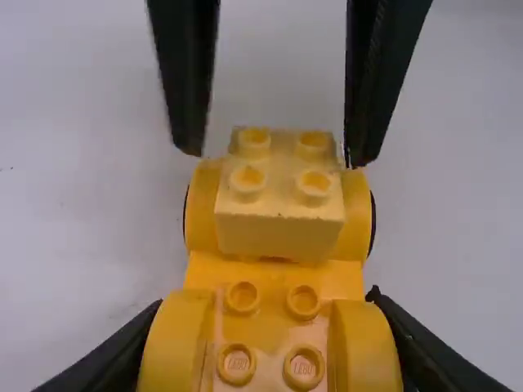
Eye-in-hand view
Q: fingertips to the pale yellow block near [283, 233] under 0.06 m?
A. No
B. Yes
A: B.
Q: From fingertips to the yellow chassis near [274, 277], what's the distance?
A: 1.3 cm
